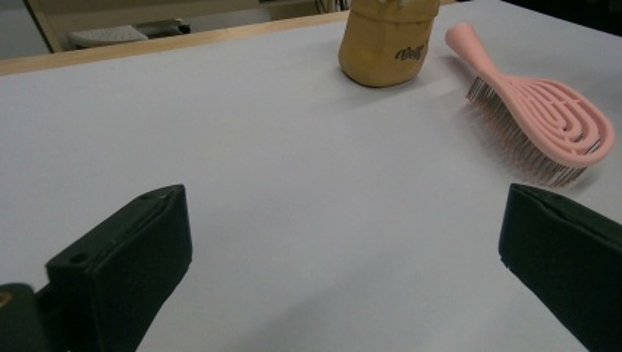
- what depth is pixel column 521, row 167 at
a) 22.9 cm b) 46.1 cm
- a) 22.9 cm
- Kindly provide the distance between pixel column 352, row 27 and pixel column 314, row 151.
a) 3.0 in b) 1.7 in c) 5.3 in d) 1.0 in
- c) 5.3 in
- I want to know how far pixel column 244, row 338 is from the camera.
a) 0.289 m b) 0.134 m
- b) 0.134 m
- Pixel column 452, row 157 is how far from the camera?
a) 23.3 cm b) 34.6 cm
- a) 23.3 cm
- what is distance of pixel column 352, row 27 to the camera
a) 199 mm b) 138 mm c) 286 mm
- c) 286 mm
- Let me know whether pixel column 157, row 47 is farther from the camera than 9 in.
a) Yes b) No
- a) Yes
